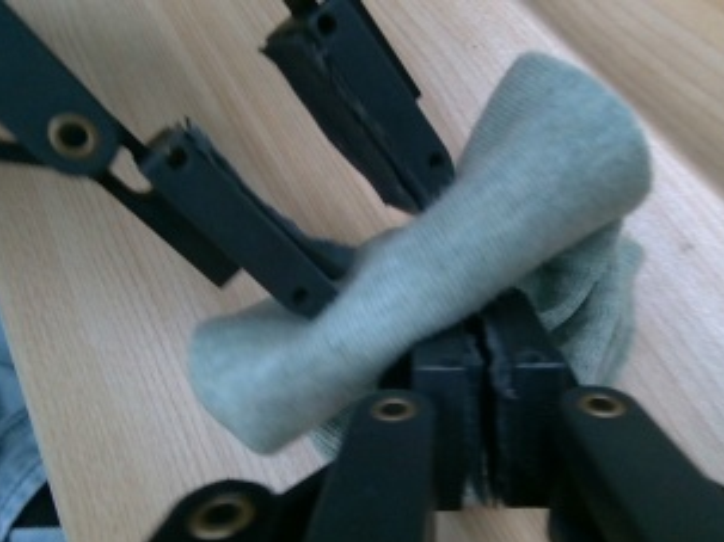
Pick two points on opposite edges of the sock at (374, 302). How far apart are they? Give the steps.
Physical size ≈ 7.2 cm
Edge pixels: (226, 426), (617, 100)
Apparent size = √((617 − 226)² + (426 − 100)²) = 509 px
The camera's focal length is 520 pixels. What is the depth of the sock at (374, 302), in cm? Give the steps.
Distance = focal length × physical size / apparent size = 520 × 7.2 / 509 = 7.4 cm
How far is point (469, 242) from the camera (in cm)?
7.0
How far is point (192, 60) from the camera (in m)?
0.163
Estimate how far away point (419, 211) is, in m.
0.096
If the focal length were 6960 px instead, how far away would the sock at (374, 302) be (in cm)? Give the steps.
Distance = focal length × physical size / apparent size = 6960 × 7.2 / 509 = 98.5 cm
